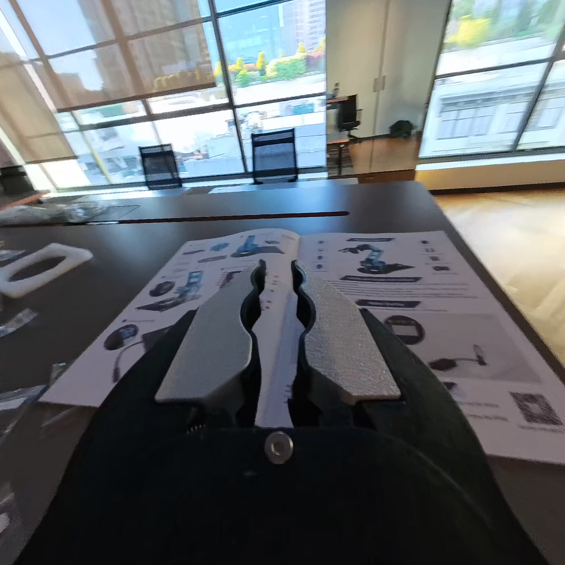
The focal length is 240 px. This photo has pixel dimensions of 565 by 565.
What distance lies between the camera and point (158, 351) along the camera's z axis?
7.7cm

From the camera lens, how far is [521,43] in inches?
89.65

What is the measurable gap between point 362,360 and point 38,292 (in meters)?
0.48

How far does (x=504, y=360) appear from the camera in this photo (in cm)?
18.7

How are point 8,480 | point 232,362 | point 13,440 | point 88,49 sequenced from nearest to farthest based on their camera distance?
point 232,362, point 8,480, point 13,440, point 88,49

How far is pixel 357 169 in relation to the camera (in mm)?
2644

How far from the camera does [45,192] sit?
2.40m

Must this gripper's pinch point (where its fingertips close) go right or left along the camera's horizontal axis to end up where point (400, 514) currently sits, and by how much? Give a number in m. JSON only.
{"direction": "right", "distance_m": 0.022}

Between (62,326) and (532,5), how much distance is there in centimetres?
401.3

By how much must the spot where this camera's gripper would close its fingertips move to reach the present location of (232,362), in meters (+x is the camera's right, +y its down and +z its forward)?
(-0.014, 0.038, -0.080)

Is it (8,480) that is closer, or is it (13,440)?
(8,480)

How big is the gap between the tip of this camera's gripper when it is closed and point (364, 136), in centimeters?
286.2

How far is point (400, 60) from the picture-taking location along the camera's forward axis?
6.731 feet

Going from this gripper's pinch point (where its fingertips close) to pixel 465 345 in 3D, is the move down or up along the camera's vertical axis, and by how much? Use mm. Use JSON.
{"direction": "down", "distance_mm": 66}

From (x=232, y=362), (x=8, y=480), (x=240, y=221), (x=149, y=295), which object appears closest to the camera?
(x=232, y=362)

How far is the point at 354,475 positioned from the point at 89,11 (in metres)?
4.66

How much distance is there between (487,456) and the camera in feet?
0.47

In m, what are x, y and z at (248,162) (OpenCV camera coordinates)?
(-0.489, -1.741, 3.441)

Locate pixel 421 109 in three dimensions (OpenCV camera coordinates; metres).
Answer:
(1.303, -1.621, 2.226)

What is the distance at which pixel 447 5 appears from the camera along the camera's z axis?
72.09 inches

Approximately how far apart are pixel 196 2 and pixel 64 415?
391.8cm

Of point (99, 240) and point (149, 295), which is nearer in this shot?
point (149, 295)

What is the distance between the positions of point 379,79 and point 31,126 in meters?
4.95

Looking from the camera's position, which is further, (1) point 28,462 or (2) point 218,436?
(1) point 28,462

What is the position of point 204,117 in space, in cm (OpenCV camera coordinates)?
(-105.0, -222.1, 318.6)

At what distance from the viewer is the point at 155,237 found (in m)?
0.46

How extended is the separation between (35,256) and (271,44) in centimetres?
339.2
